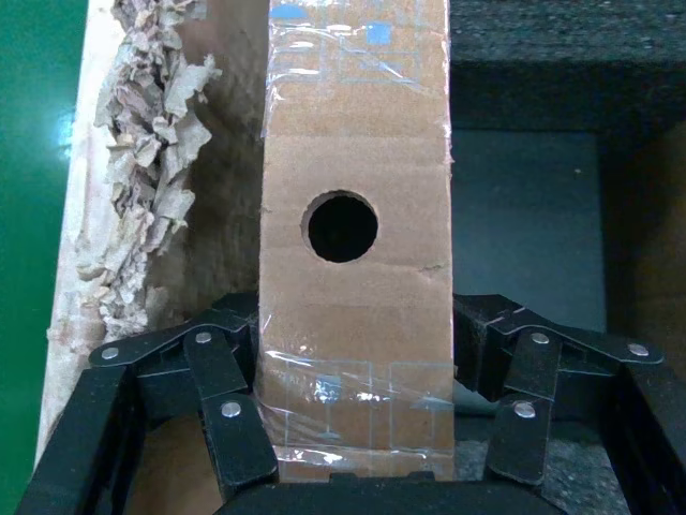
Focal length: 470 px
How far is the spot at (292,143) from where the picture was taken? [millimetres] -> 128 mm
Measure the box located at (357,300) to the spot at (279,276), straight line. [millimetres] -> 22 mm
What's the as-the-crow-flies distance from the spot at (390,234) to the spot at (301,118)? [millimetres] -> 40 mm
